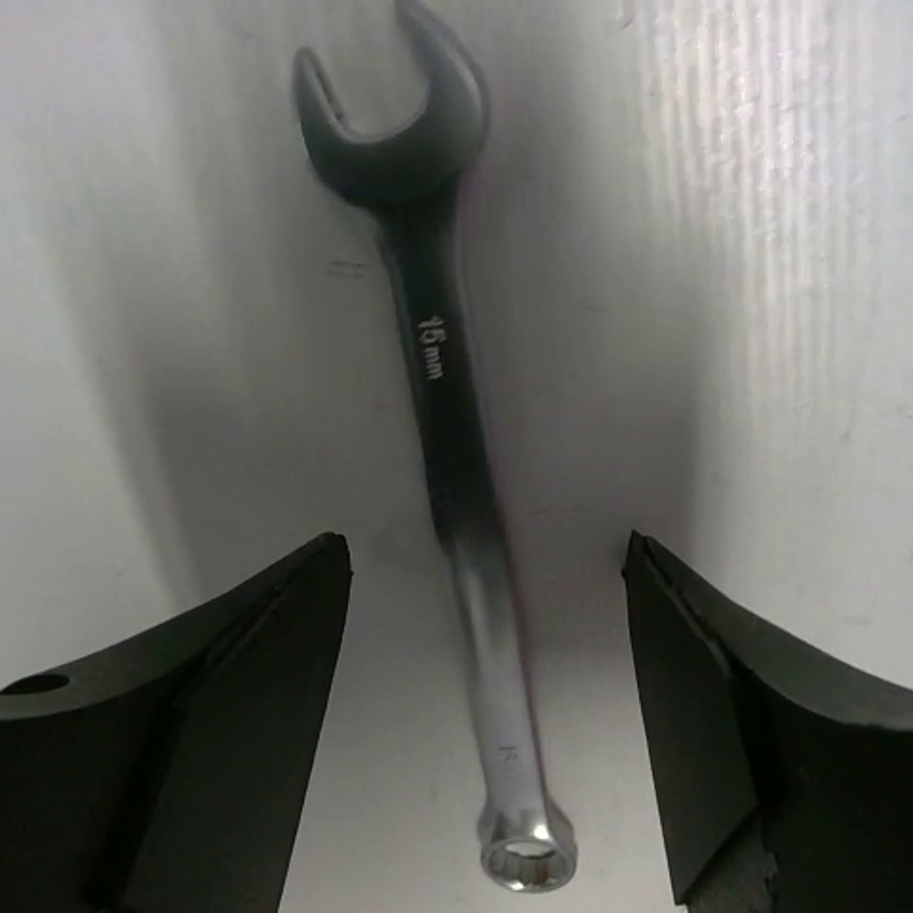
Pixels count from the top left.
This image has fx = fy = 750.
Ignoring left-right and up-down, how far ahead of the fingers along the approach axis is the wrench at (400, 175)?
30 millimeters
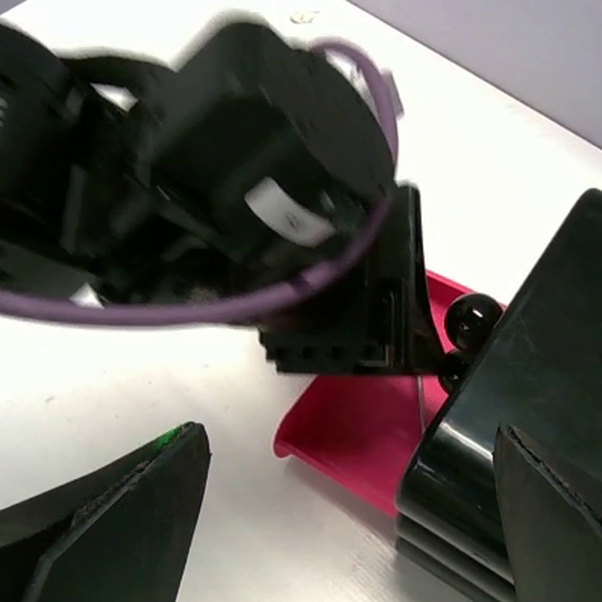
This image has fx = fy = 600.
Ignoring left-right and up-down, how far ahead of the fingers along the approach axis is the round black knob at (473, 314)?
122 millimeters
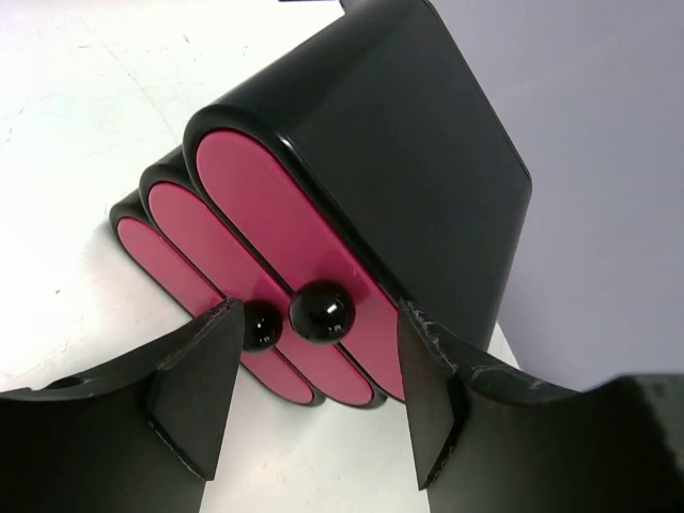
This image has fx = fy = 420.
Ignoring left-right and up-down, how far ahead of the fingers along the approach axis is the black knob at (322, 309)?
19 millimeters
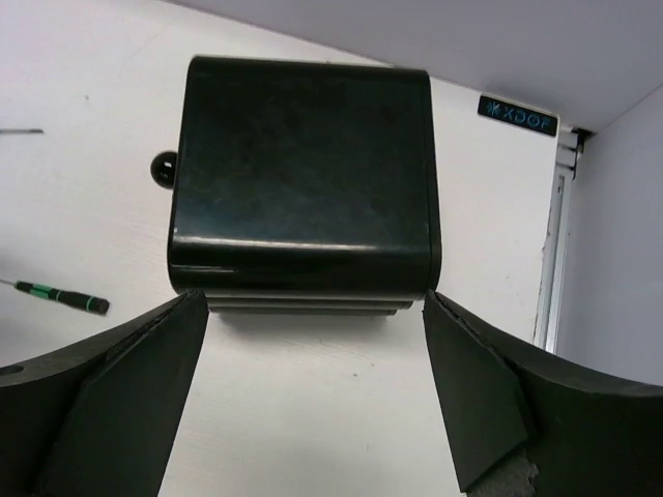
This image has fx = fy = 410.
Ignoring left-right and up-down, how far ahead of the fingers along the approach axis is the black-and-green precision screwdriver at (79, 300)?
148 millimeters
